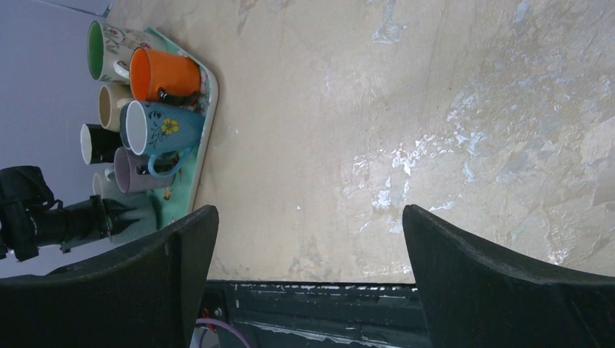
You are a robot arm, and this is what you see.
Suppose the orange mug moved straight down the image without any sideways drift. Would it end up in the left half of the frame?
=> yes
A hand reaching in from which edge of the photo is less likely to knock the orange mug, right or left?
=> right
